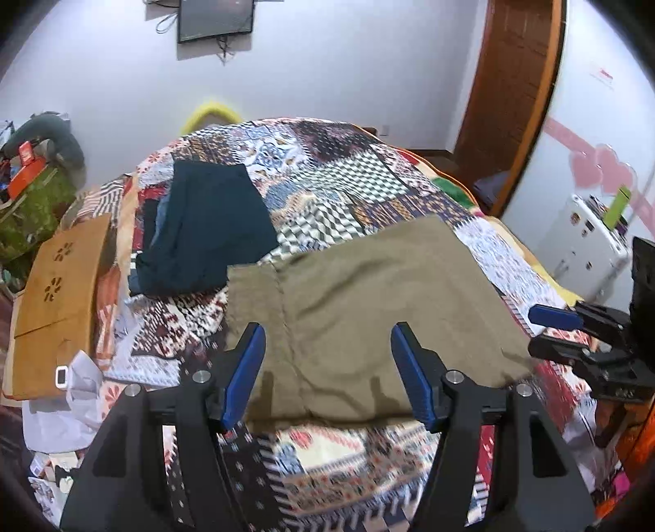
Operator: How far is it from pixel x=444, y=102 over to the folded dark teal garment near x=209, y=229? [cm] Roughly is fine. Reply in plain English.
Robot: That's roughly 231 centimeters.
Operator: What's the camera depth reading for the folded dark teal garment near x=209, y=229? [cm] Roughly is fine. Reply in plain English.
Robot: About 41 centimeters from the camera.
Operator: Depth to the patchwork bedspread near x=328, y=192, please. [cm] Roughly is fine. Reply in plain English.
Robot: 47 centimeters from the camera.
Operator: depth from camera for pixel x=481, y=302
[cm] Roughly is fine. Reply in plain English.
Robot: The camera is 32 centimeters from pixel x=481, y=302.
Operator: From where this photo was taken, how far away is pixel x=427, y=187? [cm] Roughly is fine. Reply in plain English.
Robot: It's 57 centimeters away.
Operator: depth of pixel x=451, y=109
[cm] Roughly is fine. Reply in plain English.
Robot: I'd say 184 centimeters.
Operator: Which of these two is further from the camera: pixel x=259, y=317, pixel x=444, y=102? Reply in plain English.
Robot: Looks like pixel x=444, y=102.
